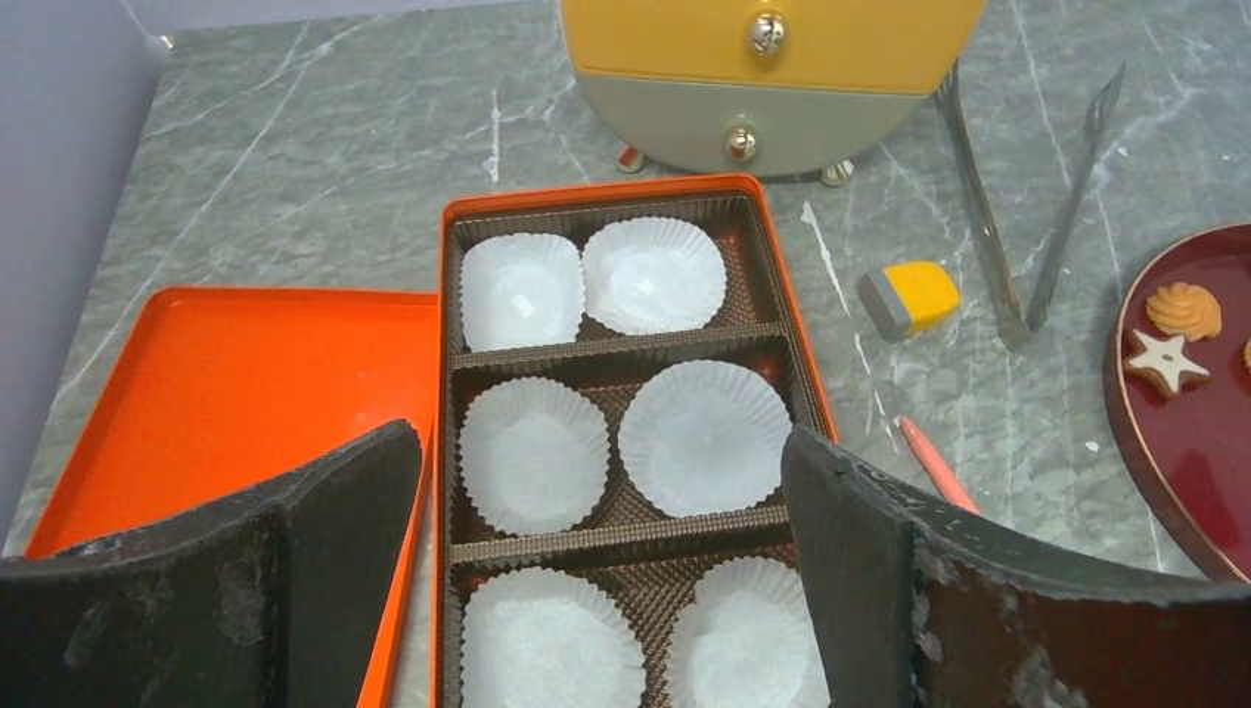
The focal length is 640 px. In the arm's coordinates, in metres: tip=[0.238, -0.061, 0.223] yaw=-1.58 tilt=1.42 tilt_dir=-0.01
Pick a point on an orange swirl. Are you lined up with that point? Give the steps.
Orange swirl: at (1183, 309)
Going straight down, the gripper lands at: (604, 586)
Gap right in the image: about 0.362 m
Gap up in the image: about 0.173 m
Image right, in the arm's axes = (cos(yaw), sin(yaw)) = (cos(-1.58), sin(-1.58)) = (-0.009, -1.000)
Image up, in the arm's axes = (-sin(yaw), cos(yaw)) = (1.000, -0.009)
Move = gap right * image right + gap up * image up = 0.362 * (-0.009, -1.000) + 0.173 * (1.000, -0.009) = (0.170, -0.364) m
Goal = tip + move = (0.238, -0.061) + (0.170, -0.364) = (0.408, -0.425) m
Length of the move = sqrt(0.170^2 + (-0.364)^2) = 0.402 m
Lined up (within 0.02 m)? 0.402 >= 0.02, so no
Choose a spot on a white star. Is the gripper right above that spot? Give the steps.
White star: at (1161, 357)
Going straight down, the gripper lands at: (604, 586)
Gap right in the image: about 0.338 m
Gap up in the image: about 0.140 m
Image right, in the arm's axes = (cos(yaw), sin(yaw)) = (cos(-1.58), sin(-1.58)) = (-0.009, -1.000)
Image up, in the arm's axes = (-sin(yaw), cos(yaw)) = (1.000, -0.009)
Move = gap right * image right + gap up * image up = 0.338 * (-0.009, -1.000) + 0.140 * (1.000, -0.009) = (0.137, -0.339) m
Goal = tip + move = (0.238, -0.061) + (0.137, -0.339) = (0.375, -0.400) m
Length of the move = sqrt(0.137^2 + (-0.339)^2) = 0.366 m
Lined up (within 0.02 m)? 0.366 >= 0.02, so no
